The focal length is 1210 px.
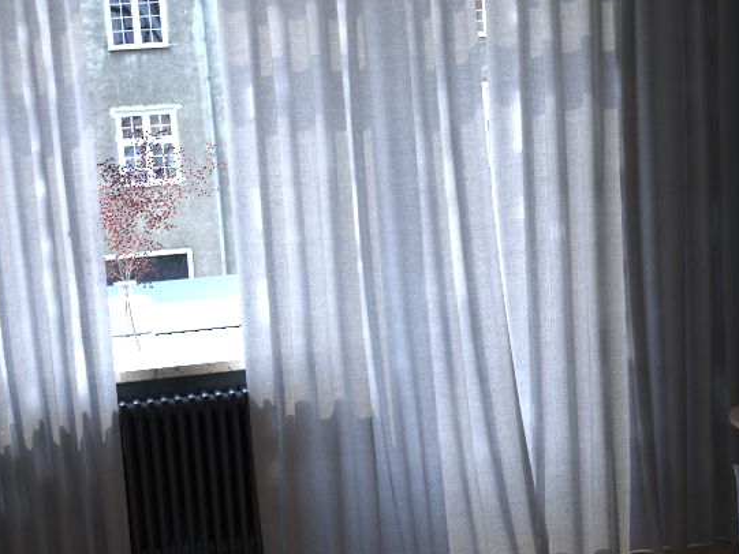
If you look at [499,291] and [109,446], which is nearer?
[109,446]

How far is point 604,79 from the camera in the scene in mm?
4188

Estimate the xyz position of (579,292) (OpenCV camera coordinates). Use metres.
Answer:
(0.71, 0.06, 4.24)

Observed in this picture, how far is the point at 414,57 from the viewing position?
4.04 meters

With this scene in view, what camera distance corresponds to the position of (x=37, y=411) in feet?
12.6

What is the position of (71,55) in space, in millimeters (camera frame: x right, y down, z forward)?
(-926, -692, 3752)

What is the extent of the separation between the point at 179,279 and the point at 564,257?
1345mm

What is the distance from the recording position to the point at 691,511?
14.6ft

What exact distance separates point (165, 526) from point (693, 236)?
81.8 inches

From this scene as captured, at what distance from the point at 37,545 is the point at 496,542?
1589 mm

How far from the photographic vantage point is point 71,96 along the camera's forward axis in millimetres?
3750

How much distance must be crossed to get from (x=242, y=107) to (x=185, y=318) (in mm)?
846

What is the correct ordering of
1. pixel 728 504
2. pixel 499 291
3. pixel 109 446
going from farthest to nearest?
pixel 728 504 → pixel 499 291 → pixel 109 446

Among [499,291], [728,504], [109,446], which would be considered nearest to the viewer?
[109,446]

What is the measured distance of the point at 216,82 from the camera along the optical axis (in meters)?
4.28

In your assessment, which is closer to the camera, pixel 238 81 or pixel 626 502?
pixel 238 81

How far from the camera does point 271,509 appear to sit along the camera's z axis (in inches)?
160

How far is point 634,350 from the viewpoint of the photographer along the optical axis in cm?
431

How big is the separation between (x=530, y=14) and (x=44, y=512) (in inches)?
89.8

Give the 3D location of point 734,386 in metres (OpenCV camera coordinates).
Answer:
(1.28, 0.39, 4.42)

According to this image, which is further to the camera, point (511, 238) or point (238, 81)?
point (511, 238)

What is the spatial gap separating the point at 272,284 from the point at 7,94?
3.37ft

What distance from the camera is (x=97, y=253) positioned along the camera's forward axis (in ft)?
12.6
